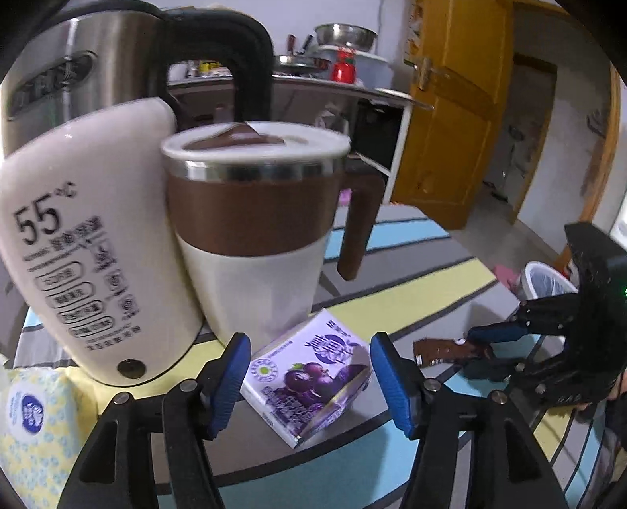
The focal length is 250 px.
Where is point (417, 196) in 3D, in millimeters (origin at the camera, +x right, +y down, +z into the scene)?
(559, -322, 1218)

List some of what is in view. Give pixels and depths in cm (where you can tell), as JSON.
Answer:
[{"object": "purple drink carton", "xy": [311, 373], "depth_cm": 11.9}, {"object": "yellow door", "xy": [455, 114], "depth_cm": 95.5}, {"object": "tissue pack", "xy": [32, 424]}]

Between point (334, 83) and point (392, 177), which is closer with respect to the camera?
point (334, 83)

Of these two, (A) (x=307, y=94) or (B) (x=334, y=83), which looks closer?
(B) (x=334, y=83)

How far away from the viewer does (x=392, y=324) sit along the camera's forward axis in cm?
19.4

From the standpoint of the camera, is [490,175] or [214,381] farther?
[490,175]

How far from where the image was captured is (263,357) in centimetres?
12.0

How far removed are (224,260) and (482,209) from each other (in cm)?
273.9

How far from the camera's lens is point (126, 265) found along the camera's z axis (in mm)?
89

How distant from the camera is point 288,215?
9.4 cm

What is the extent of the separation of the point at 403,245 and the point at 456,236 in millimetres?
1459

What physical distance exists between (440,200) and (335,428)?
4.808 feet

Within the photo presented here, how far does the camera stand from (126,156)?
0.07 m

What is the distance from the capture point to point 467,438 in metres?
0.11

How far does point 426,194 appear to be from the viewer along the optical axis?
4.054 ft

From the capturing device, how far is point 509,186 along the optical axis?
2.69 meters

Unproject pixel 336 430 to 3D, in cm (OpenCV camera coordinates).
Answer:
(1.4, 10.7, 12.1)

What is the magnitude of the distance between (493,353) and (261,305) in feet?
0.66
